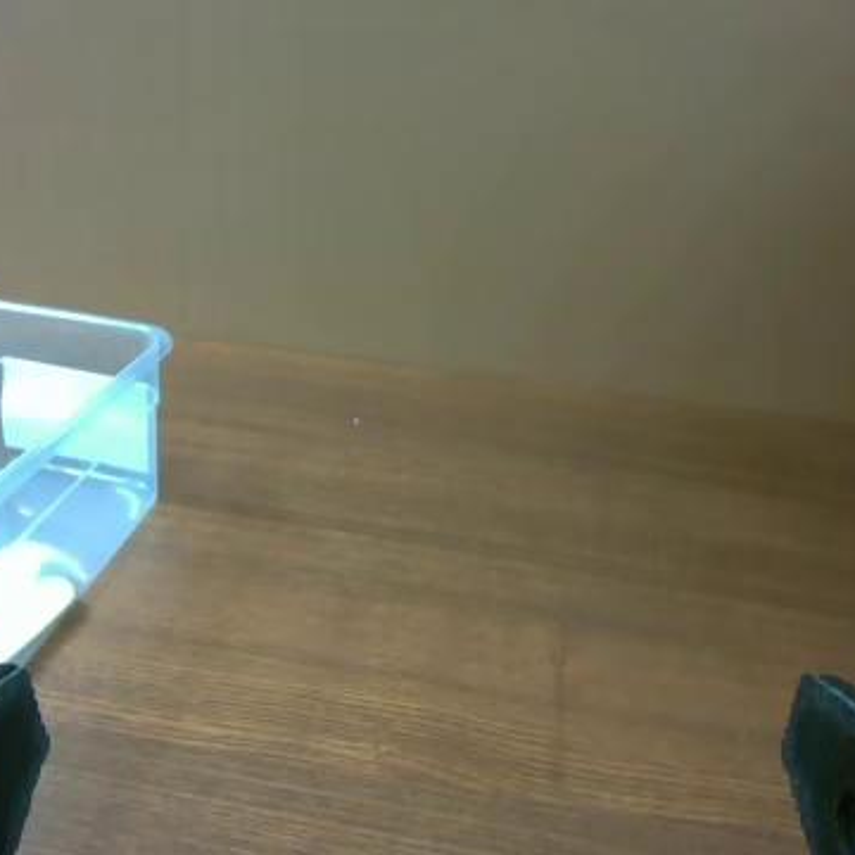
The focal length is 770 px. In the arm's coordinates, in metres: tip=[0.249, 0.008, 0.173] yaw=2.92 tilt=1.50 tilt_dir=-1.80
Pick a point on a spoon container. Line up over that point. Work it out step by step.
Spoon container: pixel (115, 393)
Where the gripper would land: below the picture
Offset right in the picture ≈ -0.126 m
Offset up in the picture ≈ 0.240 m
Picture right, in the arm's axes = (cos(yaw), sin(yaw)) = (cos(2.92), sin(2.92)) = (-0.976, 0.220)
Picture up, in the arm's axes = (-sin(yaw), cos(yaw)) = (-0.220, -0.976)
Move = offset right × picture right + offset up × picture up = -0.126 × (-0.976, 0.220) + 0.240 × (-0.220, -0.976) = (0.070, -0.262) m
New position = tip + move = (0.249, 0.008) + (0.070, -0.262) = (0.319, -0.254) m
Length of the move = √(0.070² + (-0.262)²) = 0.271 m
Lined up before the move (within 0.02 m)? 0.271 ≥ 0.02, so no
